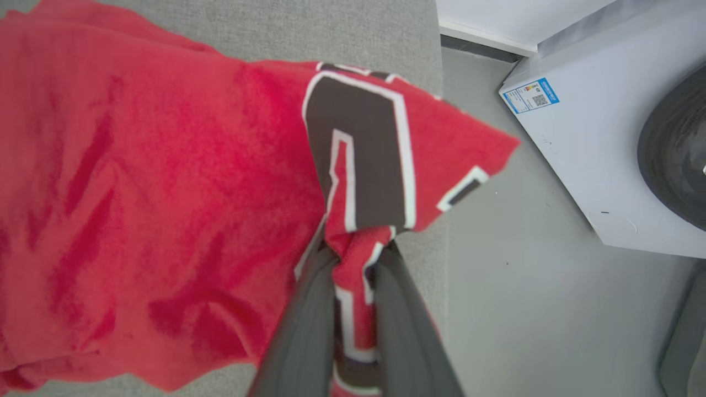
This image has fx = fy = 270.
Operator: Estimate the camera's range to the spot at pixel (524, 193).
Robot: 75.0 cm
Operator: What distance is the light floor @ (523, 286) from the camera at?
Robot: 75.5 cm
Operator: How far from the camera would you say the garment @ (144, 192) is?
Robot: 12.7 cm
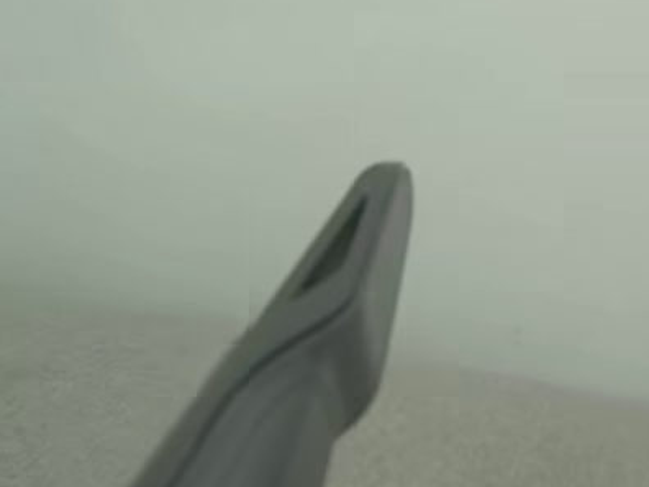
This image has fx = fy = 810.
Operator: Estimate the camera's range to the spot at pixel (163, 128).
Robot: 73.5 cm
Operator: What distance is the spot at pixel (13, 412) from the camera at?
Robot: 48.2 cm
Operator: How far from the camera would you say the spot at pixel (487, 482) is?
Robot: 39.7 cm
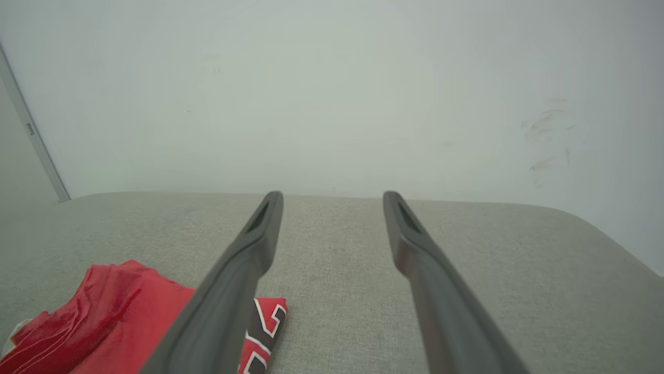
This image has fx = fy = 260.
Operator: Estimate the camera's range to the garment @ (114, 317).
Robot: 22.9 cm
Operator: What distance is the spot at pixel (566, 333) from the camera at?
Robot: 21.8 cm
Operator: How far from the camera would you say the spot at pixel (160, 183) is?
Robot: 77.9 cm
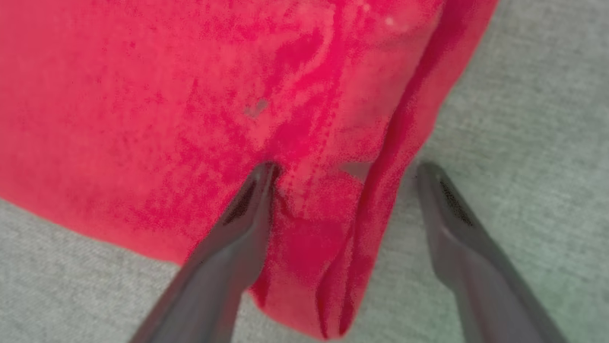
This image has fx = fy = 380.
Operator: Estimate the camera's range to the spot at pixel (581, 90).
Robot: 7.8 cm
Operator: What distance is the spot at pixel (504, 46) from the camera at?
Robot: 8.0 cm
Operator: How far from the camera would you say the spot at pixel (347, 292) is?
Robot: 10.1 cm
